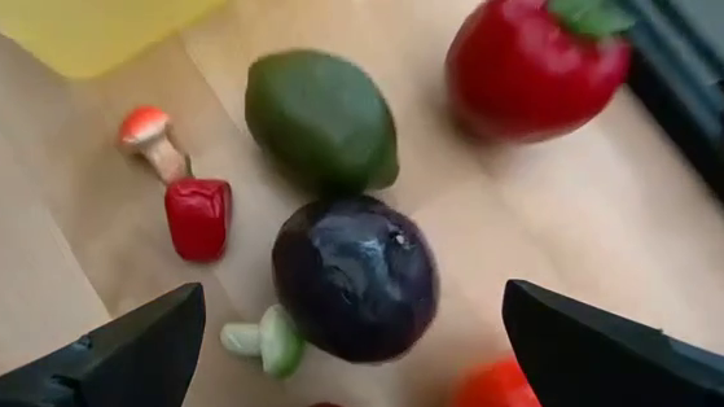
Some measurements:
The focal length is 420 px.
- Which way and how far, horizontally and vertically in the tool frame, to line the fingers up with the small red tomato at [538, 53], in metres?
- Right 0.081 metres; up 0.064 metres.
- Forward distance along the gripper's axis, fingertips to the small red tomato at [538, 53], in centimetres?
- 8.6 centimetres.
